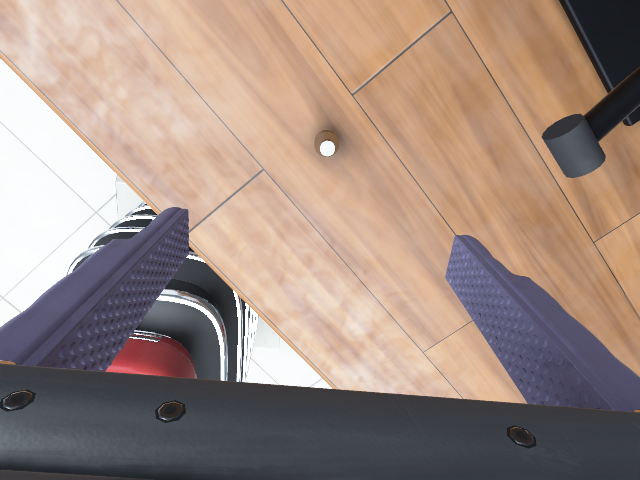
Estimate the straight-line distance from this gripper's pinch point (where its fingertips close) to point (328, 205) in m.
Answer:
0.304

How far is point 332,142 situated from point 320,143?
0.016 metres

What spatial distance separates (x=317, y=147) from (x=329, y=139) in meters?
0.017

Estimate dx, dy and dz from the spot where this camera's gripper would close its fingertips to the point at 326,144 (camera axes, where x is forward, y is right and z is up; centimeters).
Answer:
(23.0, 0.6, 10.1)

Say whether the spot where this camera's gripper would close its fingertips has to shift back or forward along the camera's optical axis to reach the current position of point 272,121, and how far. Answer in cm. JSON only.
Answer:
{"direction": "forward", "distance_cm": 26.5}

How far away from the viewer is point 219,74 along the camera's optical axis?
0.454 meters

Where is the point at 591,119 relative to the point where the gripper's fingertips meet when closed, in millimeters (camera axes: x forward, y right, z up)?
(129, 217, 99)

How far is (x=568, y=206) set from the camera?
1.690ft

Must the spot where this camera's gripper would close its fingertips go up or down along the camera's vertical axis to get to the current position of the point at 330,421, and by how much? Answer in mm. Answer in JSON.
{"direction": "down", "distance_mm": 28}

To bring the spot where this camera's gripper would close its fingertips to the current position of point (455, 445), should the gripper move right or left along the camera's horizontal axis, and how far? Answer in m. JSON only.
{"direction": "right", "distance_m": 0.021}

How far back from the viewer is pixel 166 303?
0.758 meters

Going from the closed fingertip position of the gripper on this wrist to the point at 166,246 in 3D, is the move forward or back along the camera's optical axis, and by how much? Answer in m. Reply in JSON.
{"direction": "back", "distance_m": 0.037}

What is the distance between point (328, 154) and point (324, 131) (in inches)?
1.42

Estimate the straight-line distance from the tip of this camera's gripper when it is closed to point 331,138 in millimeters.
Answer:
270

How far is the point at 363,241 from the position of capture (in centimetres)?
52.7

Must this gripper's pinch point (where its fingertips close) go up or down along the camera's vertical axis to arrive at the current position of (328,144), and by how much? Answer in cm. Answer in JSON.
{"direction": "up", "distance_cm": 10.1}

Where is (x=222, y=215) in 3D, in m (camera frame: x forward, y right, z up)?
(0.512, -0.118, 0.030)

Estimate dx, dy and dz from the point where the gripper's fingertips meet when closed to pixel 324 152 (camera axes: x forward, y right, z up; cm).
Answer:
(23.3, 0.4, 9.4)

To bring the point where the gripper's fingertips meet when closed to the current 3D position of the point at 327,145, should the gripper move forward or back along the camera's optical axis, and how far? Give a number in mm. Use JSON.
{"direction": "forward", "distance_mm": 231}

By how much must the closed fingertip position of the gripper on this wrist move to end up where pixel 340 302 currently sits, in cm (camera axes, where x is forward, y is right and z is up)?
(35.0, 2.7, -8.1)
